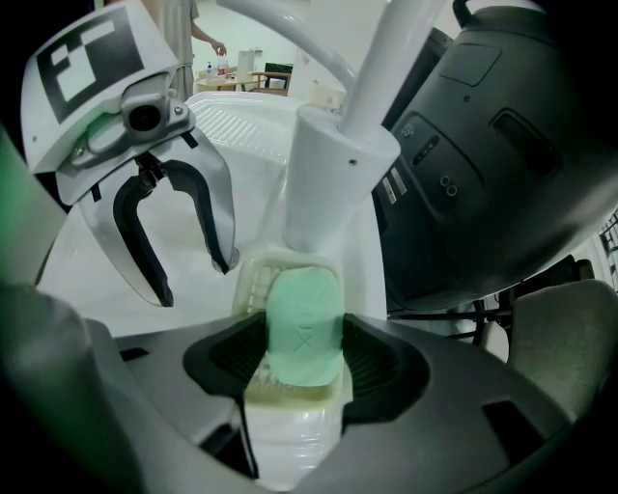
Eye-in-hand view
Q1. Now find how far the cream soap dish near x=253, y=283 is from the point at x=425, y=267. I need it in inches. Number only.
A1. 13

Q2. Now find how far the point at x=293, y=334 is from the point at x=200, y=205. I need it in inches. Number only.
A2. 5

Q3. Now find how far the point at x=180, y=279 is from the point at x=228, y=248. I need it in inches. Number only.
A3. 9

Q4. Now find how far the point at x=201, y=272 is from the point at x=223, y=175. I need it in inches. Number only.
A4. 9

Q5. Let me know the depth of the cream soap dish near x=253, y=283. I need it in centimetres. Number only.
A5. 12

